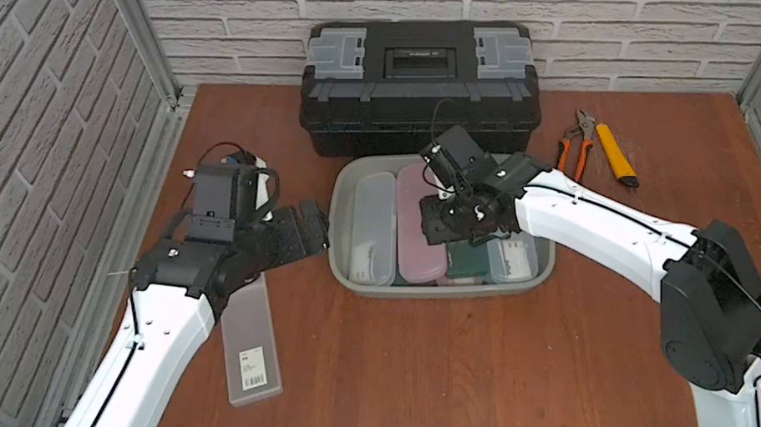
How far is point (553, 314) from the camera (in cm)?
94.2
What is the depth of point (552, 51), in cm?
120.3
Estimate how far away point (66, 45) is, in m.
0.918
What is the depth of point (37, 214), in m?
0.851
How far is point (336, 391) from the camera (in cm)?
86.2
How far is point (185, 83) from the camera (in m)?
1.259
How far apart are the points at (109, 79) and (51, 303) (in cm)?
38.3
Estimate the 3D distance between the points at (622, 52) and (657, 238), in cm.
73.1
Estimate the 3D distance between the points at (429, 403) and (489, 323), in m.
0.152
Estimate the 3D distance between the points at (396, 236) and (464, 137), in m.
0.302
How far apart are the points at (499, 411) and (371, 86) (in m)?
0.536
